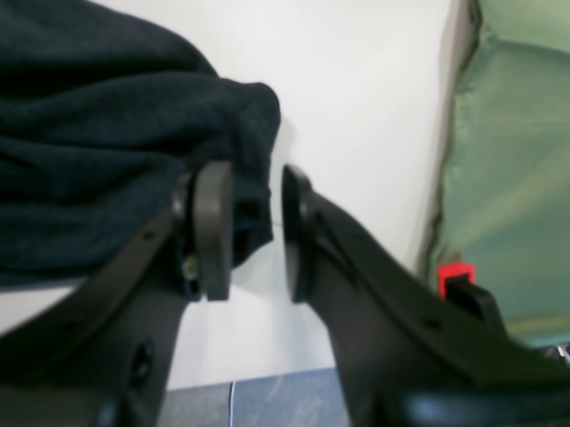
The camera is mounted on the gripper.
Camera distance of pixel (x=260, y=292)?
Approximately 176 millimeters
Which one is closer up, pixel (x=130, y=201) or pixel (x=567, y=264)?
Pixel (x=130, y=201)
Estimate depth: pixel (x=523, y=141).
Approximately 242 millimeters
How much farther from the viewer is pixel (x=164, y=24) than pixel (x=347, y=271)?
Approximately 67 millimeters
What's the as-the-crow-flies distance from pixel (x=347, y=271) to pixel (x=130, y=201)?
Approximately 94 millimeters
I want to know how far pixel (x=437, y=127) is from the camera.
Approximately 215 millimeters
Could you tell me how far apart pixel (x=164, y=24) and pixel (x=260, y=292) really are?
Approximately 139 millimeters
